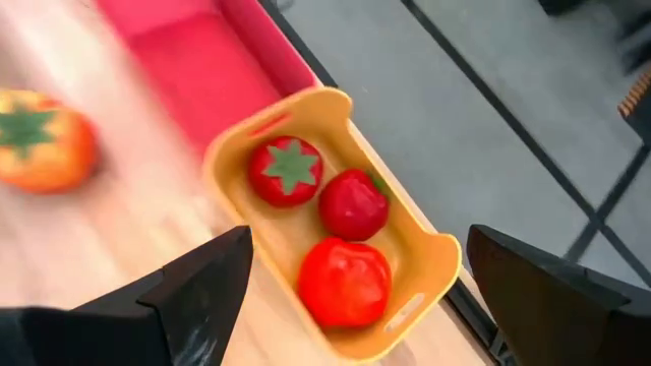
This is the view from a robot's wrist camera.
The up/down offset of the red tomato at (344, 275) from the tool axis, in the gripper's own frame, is 104 mm down.
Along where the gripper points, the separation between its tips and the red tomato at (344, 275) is 126 mm.
